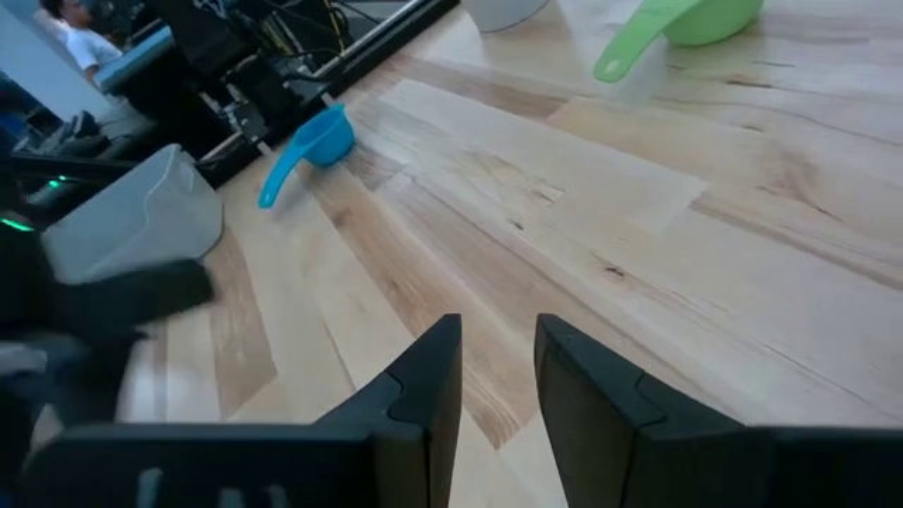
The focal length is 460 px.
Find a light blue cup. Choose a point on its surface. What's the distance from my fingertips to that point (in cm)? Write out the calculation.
Where the fingertips would meet: pixel (502, 336), depth ~ 10.9 cm
Light blue cup: pixel (320, 143), depth ~ 46.6 cm
Ahead = object depth - fingertip depth = 46.6 - 10.9 = 35.7 cm
Right of the fingertips ~ -15.1 cm
Down from the fingertips ~ -13.6 cm
Distance = sqrt(ahead**2 + right**2 + down**2) = sqrt(35.7**2 + (-15.1)**2 + (-13.6)**2) = 41.1 cm
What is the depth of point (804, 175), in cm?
22.0
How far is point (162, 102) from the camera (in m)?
0.84
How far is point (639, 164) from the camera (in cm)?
27.6
